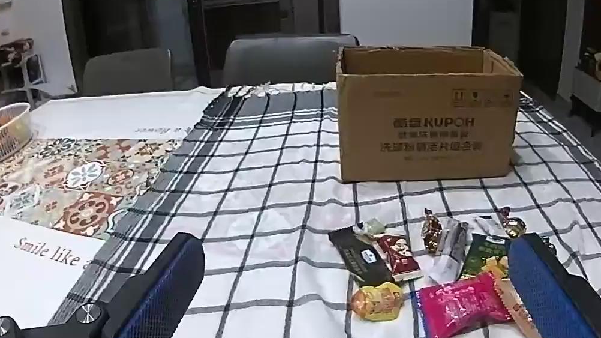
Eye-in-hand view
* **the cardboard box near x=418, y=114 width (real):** 227 mm
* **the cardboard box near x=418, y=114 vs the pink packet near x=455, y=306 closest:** the pink packet
